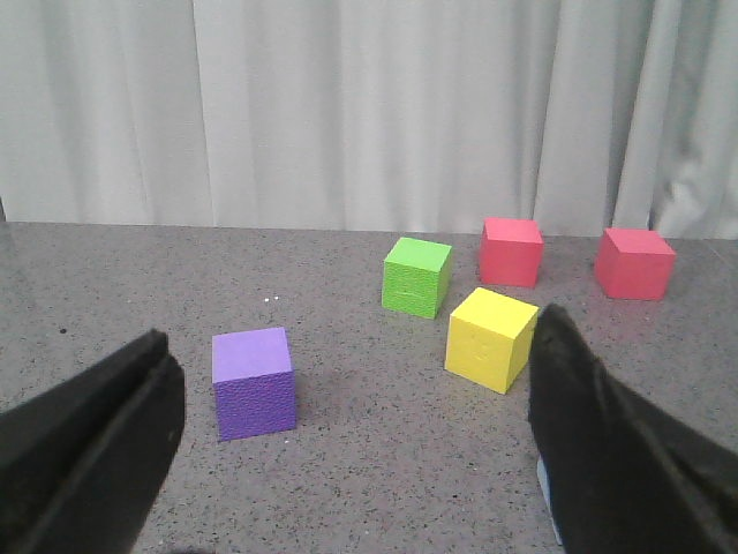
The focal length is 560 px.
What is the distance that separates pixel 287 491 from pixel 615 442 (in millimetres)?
374

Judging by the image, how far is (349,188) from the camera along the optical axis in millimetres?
768

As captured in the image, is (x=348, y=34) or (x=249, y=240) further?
(x=249, y=240)

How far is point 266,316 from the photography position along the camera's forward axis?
60.3 centimetres

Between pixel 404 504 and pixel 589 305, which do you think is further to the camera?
pixel 589 305

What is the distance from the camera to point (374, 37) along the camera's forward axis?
686mm

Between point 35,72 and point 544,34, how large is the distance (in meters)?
0.63

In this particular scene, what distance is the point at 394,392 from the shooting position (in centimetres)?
50.2

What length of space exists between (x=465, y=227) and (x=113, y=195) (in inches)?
19.11

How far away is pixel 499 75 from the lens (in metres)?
0.69

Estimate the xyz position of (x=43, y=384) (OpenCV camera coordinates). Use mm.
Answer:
(-288, 118, 503)

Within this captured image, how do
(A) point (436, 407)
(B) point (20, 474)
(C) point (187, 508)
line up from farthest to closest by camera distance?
(A) point (436, 407), (C) point (187, 508), (B) point (20, 474)

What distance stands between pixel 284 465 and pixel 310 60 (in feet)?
1.57

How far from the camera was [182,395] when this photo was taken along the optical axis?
10.0cm

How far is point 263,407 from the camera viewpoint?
17.50 inches

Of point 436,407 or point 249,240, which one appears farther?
point 249,240

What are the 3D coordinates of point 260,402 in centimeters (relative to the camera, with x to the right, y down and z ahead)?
(-8.5, 11.7, 44.1)

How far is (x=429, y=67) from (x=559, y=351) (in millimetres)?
646

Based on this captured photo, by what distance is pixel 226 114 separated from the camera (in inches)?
28.36

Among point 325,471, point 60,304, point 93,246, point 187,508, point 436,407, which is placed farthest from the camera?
point 93,246

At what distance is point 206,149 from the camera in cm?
74.4

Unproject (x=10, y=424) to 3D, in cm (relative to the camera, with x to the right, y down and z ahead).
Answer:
(-4.3, 2.1, 6.9)

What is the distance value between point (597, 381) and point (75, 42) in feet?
2.56
